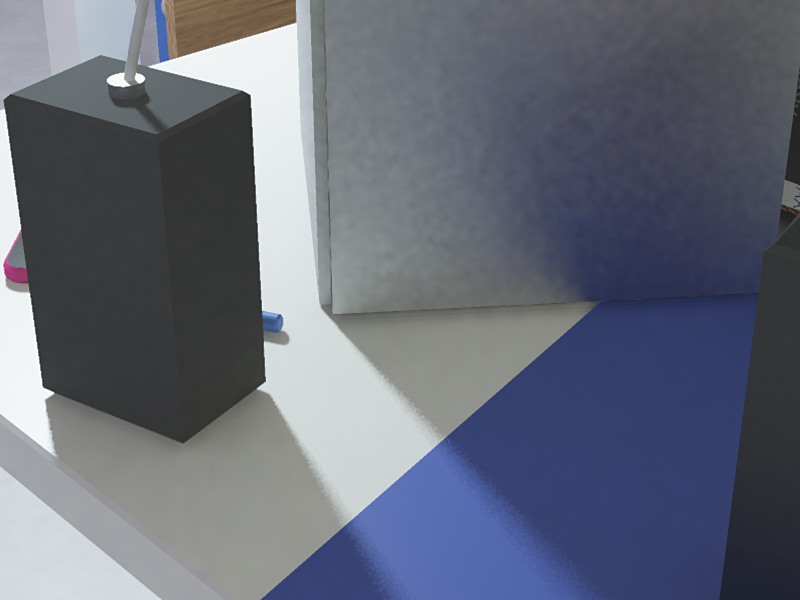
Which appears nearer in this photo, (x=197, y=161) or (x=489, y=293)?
(x=197, y=161)

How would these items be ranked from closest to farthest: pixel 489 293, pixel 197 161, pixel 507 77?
pixel 197 161
pixel 507 77
pixel 489 293

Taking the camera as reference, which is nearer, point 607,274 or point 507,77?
point 507,77

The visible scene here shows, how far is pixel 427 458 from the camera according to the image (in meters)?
0.592

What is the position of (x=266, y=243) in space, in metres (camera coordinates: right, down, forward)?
(-0.065, -0.028, 0.752)

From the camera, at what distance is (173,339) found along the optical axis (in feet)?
1.887

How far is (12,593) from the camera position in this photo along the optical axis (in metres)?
1.663

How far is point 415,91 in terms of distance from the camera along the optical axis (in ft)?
2.086

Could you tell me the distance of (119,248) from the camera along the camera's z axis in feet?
1.872

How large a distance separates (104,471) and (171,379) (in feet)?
0.143

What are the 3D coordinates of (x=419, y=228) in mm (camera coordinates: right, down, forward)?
(8, -31, 667)

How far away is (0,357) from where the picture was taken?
660mm

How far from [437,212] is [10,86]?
8.024 feet

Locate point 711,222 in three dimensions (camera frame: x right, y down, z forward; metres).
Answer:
(0.137, -0.034, 0.680)

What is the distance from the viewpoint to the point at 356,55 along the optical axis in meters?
0.626

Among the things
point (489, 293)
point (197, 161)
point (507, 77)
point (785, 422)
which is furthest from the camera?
point (489, 293)

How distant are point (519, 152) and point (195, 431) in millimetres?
181

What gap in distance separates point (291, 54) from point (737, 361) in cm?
43.1

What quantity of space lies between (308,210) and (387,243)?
124mm

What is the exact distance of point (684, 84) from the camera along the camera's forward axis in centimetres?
64.6

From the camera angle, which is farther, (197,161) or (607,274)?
(607,274)

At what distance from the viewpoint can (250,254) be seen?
1.976 ft

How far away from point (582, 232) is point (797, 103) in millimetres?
134
